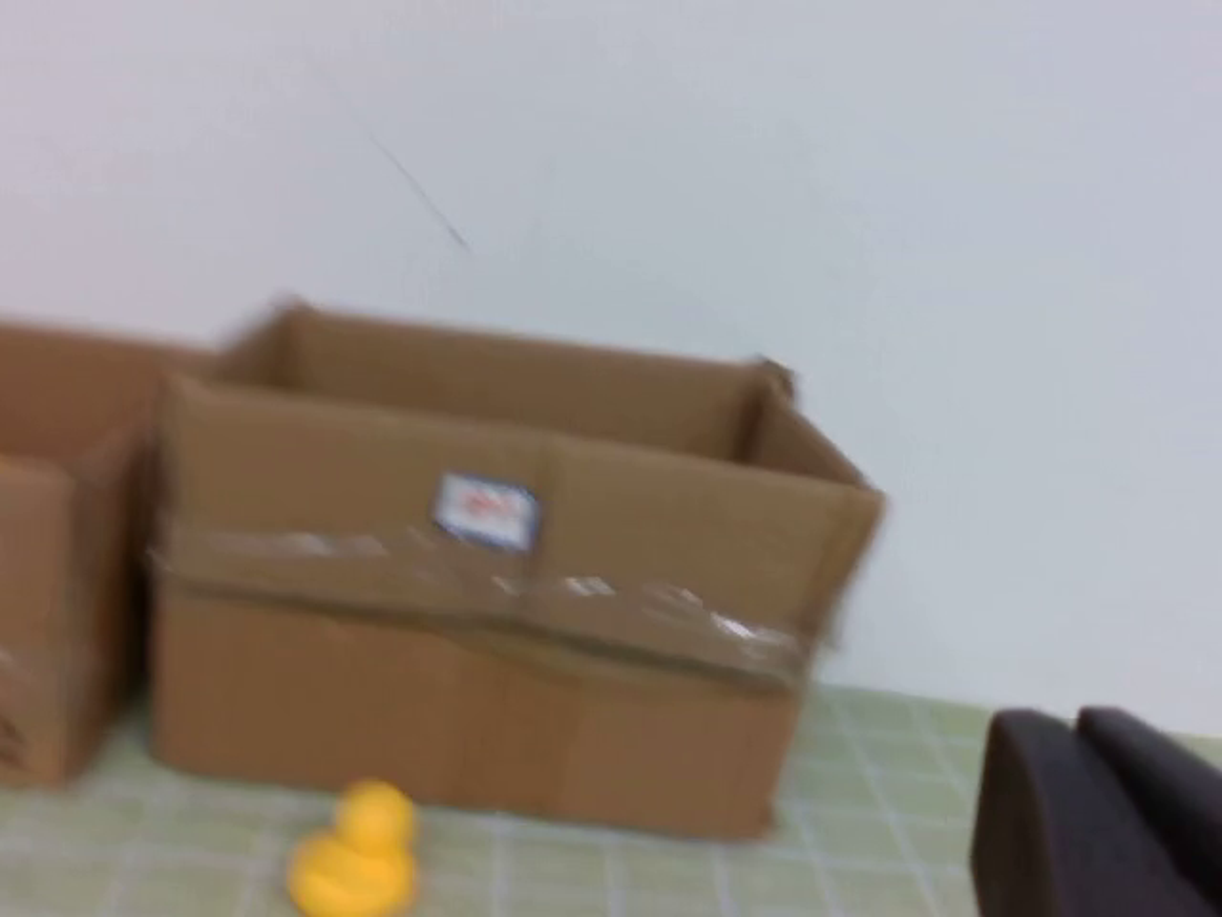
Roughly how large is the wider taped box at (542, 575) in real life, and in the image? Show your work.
Real size ≈ 27.2 cm
Edges: (164, 529), (831, 610)
Apparent size = sqrt((831 - 164)^2 + (610 - 529)^2) = 672 px
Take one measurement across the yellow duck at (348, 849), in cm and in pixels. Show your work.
Real size ≈ 4.4 cm
Edges: (296, 849), (407, 849)
Apparent size = 407 - 296 = 111 px
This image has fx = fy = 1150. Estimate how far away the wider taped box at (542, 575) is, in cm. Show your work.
Distance from the camera = focal length * real size / apparent size = 1150 * 27.2 / 672 = 46.5 cm
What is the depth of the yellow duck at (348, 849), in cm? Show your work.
Distance from the camera = focal length * real size / apparent size = 1150 * 4.4 / 111 = 45.6 cm
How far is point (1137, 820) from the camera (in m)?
0.092
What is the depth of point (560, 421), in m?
0.641
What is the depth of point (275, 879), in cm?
46.2
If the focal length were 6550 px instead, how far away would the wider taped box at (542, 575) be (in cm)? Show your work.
Distance from the camera = focal length * real size / apparent size = 6550 * 27.2 / 672 = 265.1 cm
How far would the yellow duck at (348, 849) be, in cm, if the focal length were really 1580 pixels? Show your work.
Distance from the camera = focal length * real size / apparent size = 1580 * 4.4 / 111 = 62.6 cm
